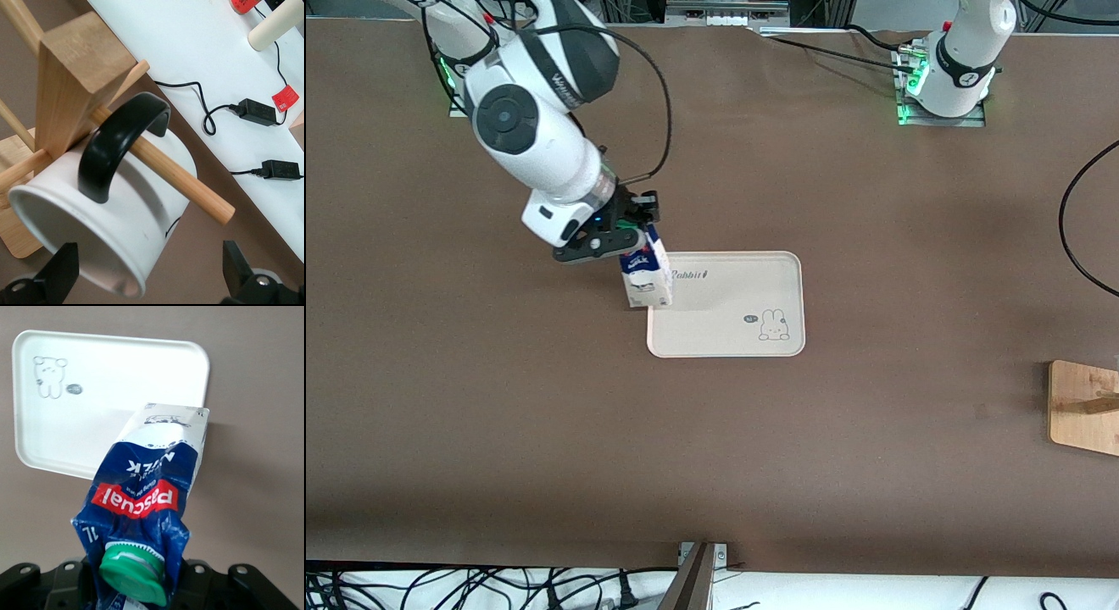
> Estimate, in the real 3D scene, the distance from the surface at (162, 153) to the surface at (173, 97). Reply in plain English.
About 45.8 centimeters.
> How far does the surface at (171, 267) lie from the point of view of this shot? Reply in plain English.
The surface at (171, 267) sits about 43.2 centimeters away.
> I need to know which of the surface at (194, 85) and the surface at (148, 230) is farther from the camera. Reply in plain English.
My answer is the surface at (194, 85).
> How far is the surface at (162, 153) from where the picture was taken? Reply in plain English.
Around 10.9 centimeters.
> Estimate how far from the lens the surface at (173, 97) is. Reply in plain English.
I'd estimate 54.7 centimeters.
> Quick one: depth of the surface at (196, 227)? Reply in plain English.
Close to 47.3 centimeters.
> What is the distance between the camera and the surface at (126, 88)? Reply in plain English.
The camera is 20.1 centimeters from the surface at (126, 88).
